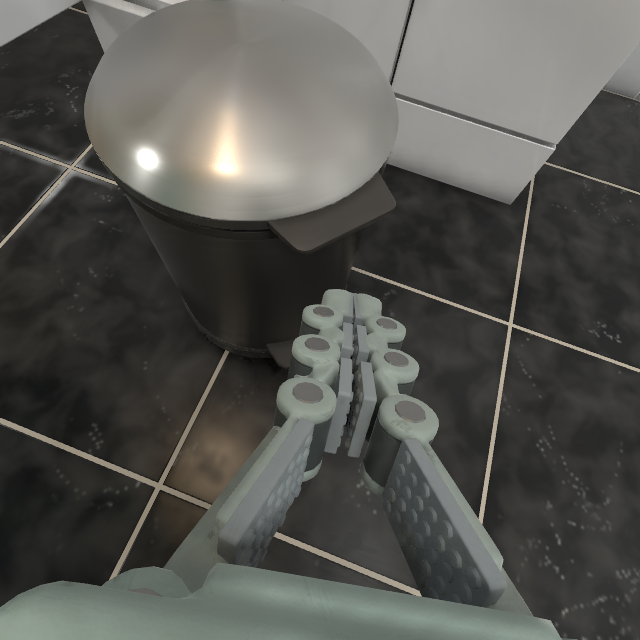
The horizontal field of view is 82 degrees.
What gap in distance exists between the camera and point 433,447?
400mm

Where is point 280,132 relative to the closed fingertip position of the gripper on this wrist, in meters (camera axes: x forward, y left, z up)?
(0.047, 0.033, 0.106)

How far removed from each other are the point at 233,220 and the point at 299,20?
14.2 centimetres

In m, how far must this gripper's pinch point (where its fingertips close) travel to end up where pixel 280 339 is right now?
0.238

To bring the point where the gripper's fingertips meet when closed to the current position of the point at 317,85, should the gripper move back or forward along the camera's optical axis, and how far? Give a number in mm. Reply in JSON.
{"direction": "forward", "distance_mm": 59}

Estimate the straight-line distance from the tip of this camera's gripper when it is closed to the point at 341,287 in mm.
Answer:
220

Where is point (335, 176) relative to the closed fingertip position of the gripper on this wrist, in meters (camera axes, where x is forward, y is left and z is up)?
(0.056, 0.003, 0.086)

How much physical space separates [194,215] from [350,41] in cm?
15.9

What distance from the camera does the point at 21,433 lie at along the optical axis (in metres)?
0.371

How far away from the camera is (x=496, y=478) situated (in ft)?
1.287

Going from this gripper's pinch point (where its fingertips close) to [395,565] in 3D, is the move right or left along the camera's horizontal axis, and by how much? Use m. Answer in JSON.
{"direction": "right", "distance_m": 0.061}

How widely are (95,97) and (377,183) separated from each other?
6.68 inches

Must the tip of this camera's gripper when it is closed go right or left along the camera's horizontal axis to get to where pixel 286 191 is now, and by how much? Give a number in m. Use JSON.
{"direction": "left", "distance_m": 0.030}

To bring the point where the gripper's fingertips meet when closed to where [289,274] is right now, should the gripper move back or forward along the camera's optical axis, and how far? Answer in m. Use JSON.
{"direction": "forward", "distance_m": 0.117}

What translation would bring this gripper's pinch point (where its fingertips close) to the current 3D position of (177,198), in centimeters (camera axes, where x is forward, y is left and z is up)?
(4.7, 8.8, 7.0)

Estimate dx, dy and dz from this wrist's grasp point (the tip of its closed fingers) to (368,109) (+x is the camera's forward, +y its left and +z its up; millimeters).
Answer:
(69, -17, 130)

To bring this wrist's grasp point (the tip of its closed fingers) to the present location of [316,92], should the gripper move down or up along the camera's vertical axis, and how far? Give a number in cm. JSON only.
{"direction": "up", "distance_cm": 13.3}

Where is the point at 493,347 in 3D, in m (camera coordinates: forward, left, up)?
(0.455, -0.215, -0.034)

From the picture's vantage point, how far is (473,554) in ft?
0.204

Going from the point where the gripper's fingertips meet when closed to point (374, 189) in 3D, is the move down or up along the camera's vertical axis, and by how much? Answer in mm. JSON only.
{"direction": "up", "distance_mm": 83}
